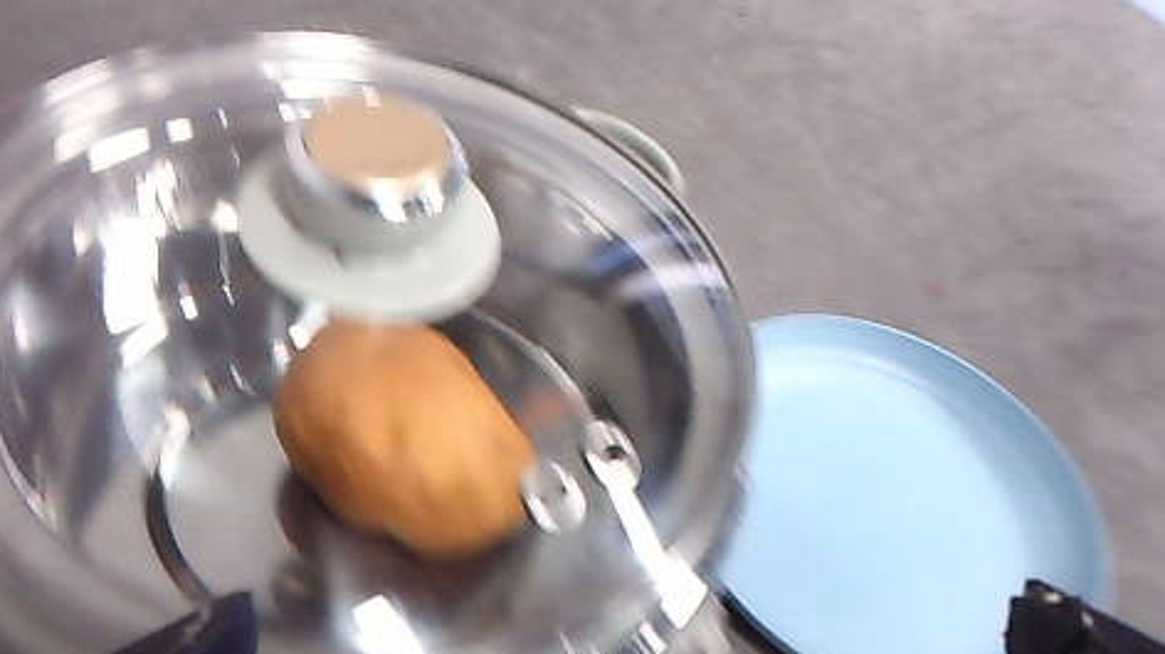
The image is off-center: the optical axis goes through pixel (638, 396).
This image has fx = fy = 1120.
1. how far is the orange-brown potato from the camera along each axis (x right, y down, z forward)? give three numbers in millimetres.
(-77, 9, 351)
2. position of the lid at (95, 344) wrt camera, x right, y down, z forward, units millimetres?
(-174, -17, 360)
